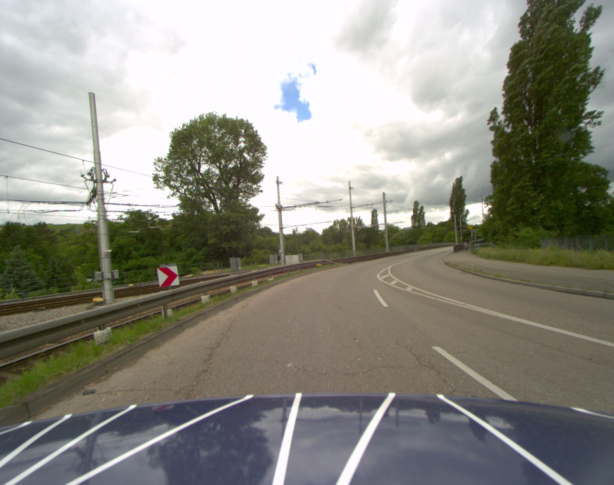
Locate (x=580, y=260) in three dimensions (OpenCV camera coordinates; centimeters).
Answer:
(1293, 90, 1347)

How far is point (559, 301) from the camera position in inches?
310

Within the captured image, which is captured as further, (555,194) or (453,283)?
(555,194)

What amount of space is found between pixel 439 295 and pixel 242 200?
40377 mm

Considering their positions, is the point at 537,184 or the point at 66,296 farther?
the point at 537,184

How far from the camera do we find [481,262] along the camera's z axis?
2082 cm

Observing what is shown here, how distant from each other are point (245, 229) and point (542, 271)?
34.6 metres

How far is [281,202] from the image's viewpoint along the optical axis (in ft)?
115

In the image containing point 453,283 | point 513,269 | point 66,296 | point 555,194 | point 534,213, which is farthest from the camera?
point 534,213

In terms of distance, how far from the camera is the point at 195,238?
44.8m

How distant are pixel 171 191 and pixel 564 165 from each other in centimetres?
4501

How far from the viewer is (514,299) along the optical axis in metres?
8.32

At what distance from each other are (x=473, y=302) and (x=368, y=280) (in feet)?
19.5

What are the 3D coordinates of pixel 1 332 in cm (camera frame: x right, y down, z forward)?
(-1257, 367, 1080)

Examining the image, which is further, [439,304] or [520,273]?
[520,273]

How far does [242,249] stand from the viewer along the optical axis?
43.2 metres

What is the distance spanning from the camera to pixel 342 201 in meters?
30.9

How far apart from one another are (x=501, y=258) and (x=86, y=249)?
58.1 metres

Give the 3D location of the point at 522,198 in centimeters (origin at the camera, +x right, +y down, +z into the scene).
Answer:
(1919, -389, 2541)

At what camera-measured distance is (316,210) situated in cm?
3259

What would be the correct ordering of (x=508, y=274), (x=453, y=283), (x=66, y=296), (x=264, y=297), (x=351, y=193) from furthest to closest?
(x=351, y=193) > (x=66, y=296) > (x=508, y=274) > (x=453, y=283) > (x=264, y=297)

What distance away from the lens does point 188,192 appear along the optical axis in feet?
134

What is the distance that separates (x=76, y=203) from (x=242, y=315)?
1625 cm
